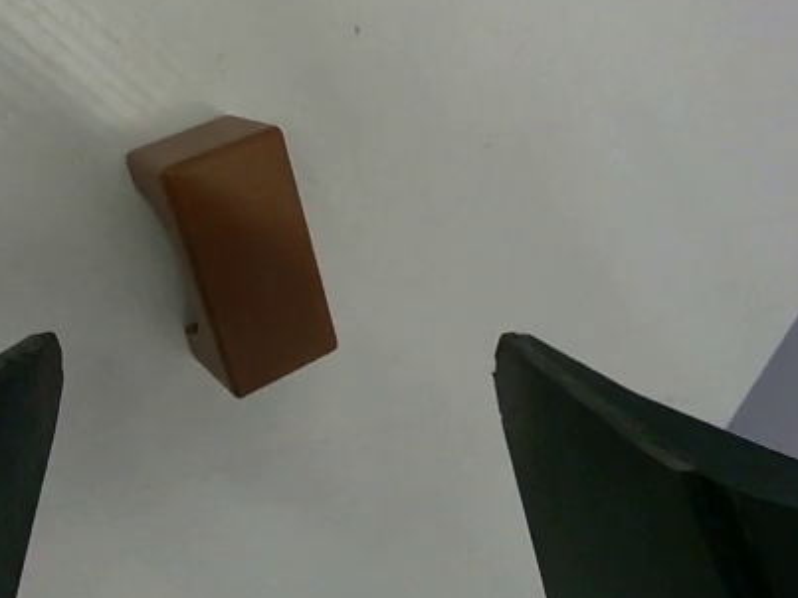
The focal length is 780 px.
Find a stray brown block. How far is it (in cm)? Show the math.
Position in the image: (234, 254)
Opposite edges: (196, 124), (283, 377)
Span in the image = sqrt((283 - 196)^2 + (377 - 124)^2) = 268 px
Real span ≈ 6.2 cm
Depth = focal length * real span / span in the image = 780 * 6.2 / 268 = 18.0 cm
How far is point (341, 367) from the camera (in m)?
0.221
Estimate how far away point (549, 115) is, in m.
0.236
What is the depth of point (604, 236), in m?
0.258
